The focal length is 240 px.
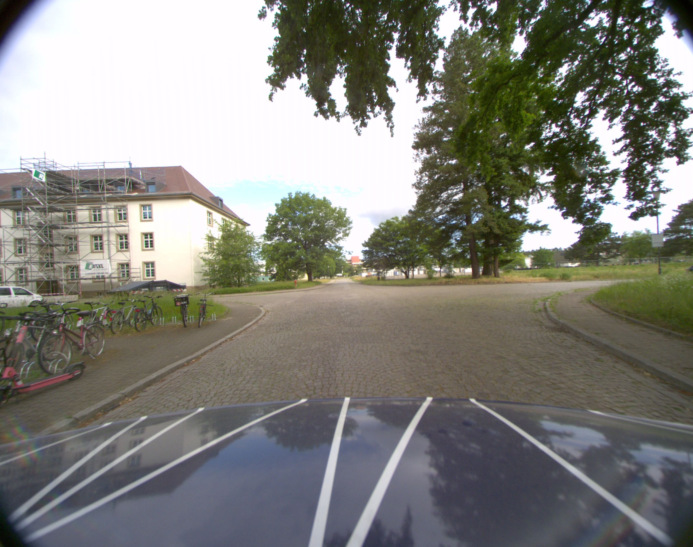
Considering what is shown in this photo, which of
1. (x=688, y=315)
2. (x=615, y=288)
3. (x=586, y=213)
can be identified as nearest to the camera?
(x=688, y=315)

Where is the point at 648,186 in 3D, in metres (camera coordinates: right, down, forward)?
(9.17, -2.75, 7.43)

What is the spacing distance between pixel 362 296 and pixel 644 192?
13647 millimetres

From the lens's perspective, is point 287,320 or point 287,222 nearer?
point 287,320

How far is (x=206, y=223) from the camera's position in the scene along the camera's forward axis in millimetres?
32335

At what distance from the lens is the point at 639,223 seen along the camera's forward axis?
7.79 metres

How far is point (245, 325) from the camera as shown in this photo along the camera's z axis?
9124mm

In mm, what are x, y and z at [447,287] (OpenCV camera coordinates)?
(9404, 1078, 22865)

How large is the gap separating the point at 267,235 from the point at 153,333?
41.2m

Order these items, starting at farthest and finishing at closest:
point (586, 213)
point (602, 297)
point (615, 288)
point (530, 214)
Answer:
point (530, 214)
point (615, 288)
point (602, 297)
point (586, 213)

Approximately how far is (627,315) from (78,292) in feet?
150

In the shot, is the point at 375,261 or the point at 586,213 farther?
the point at 375,261

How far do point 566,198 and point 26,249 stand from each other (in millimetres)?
50990

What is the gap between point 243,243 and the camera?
100.0 ft

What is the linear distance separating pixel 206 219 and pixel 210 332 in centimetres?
2953

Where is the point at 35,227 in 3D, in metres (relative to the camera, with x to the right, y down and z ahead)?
(-34.22, -5.39, 26.70)

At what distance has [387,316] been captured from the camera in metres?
9.20

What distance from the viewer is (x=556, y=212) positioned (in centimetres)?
1043

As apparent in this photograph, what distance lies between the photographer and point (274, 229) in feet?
144

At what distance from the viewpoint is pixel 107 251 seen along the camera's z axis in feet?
95.5

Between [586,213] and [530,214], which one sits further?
[530,214]

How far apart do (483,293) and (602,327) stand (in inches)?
393

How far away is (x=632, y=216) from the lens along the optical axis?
780cm
